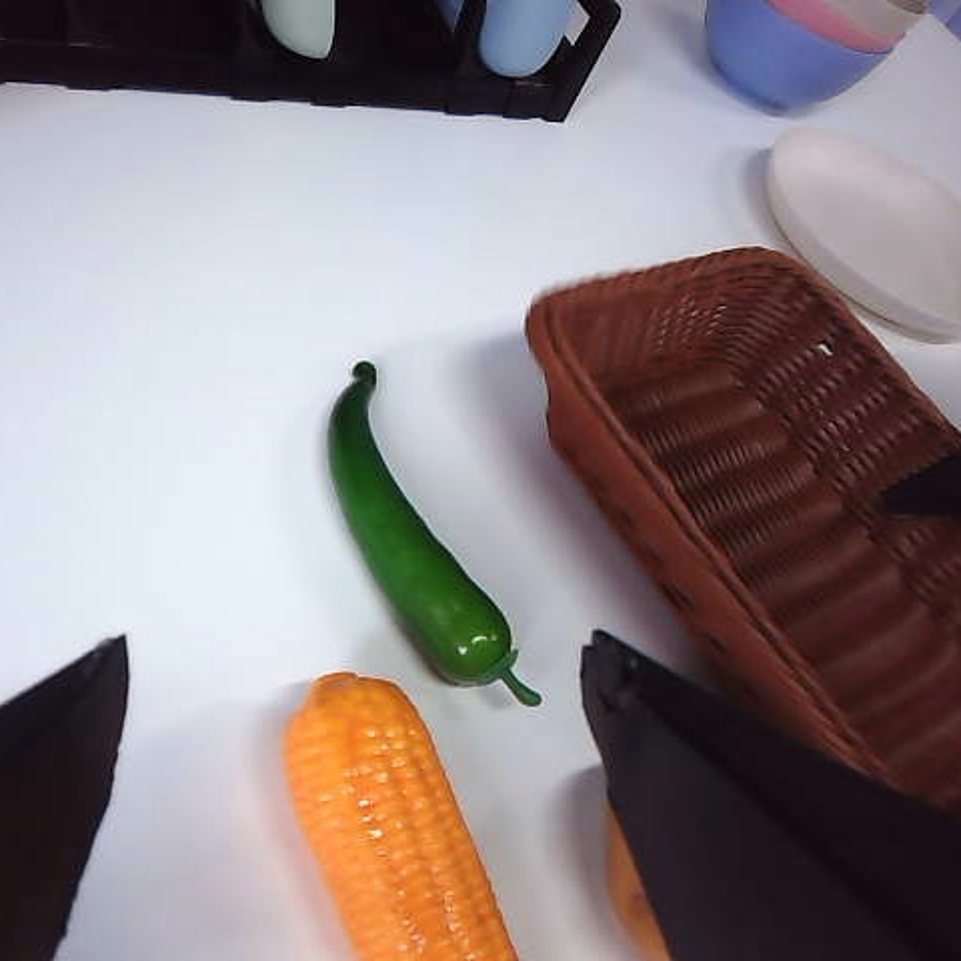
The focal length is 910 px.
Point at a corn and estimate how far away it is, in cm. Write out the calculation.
Location: (395, 819)
Edge pixels: (315, 861), (456, 803)
Size in the image = √((456 - 315)² + (861 - 803)²) = 152 px
Actual size ≈ 4.6 cm
Depth = focal length · actual size / size in the image = 910 · 4.6 / 152 = 27.5 cm
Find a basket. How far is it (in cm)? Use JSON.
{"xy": [761, 483], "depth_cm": 44.4}
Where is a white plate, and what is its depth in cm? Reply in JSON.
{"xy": [883, 221], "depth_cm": 67.9}
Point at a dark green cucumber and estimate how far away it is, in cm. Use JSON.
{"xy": [407, 549], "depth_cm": 35.0}
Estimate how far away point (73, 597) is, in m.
0.332
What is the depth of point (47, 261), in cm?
42.1
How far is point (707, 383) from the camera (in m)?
0.473
